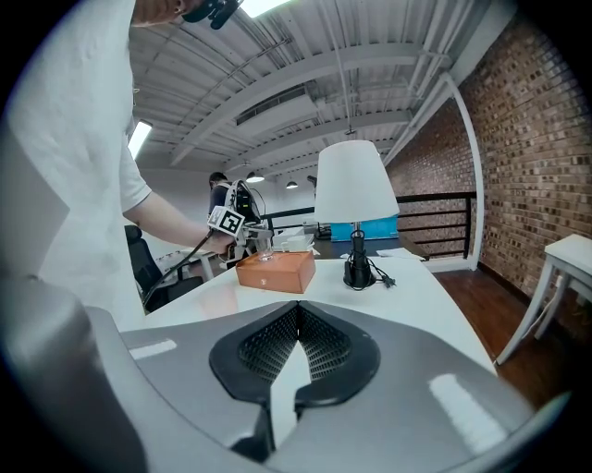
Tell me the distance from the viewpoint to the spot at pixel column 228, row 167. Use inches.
163.5 in.
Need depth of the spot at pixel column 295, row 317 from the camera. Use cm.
9.4 cm.
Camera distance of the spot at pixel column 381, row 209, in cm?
25.1 cm.
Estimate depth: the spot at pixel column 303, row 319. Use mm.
91 mm.
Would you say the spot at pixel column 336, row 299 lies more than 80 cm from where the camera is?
Nope.
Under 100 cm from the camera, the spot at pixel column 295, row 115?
Nope.
